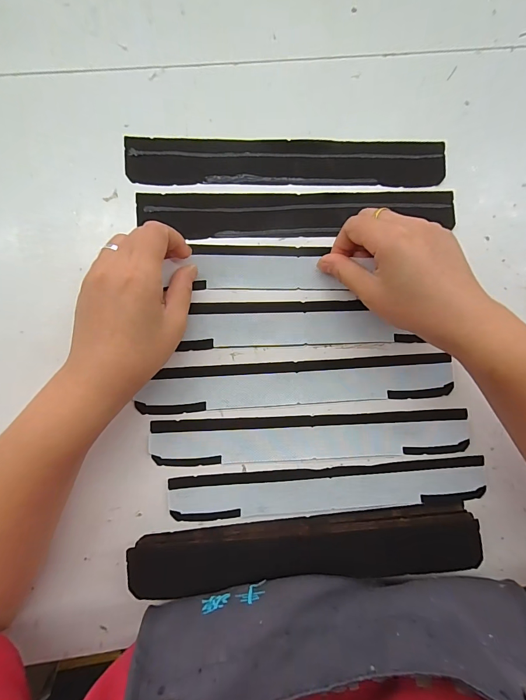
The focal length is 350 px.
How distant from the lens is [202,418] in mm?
285

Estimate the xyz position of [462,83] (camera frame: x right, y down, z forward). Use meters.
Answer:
(0.167, -0.223, 0.292)

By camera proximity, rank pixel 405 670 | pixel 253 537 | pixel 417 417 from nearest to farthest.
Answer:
pixel 405 670 < pixel 253 537 < pixel 417 417

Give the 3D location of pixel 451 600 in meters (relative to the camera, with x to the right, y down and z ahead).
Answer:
(0.110, 0.146, 0.204)

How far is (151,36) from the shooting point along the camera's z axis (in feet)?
0.898

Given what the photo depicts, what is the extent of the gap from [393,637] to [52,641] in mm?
266

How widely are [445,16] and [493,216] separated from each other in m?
0.170

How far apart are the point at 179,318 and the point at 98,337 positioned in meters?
0.056

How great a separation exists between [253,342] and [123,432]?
126 millimetres

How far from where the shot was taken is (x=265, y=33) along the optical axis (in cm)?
28.2

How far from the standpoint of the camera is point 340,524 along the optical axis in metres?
0.275

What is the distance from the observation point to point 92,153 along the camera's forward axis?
27.6cm

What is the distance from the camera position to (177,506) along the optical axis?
0.281 m

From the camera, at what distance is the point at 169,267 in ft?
0.855

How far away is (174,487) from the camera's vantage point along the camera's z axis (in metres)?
0.280

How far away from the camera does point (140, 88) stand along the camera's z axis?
275 millimetres

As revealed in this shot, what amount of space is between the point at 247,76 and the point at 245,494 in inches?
13.36

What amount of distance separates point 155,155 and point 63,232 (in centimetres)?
9.5

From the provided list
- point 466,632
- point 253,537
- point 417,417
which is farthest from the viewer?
point 417,417

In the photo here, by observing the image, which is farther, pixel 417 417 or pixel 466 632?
pixel 417 417

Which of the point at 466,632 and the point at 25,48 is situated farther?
the point at 25,48

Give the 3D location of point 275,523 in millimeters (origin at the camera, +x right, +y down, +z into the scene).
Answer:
(10, 141, 285)

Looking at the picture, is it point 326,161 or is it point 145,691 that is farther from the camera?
point 326,161
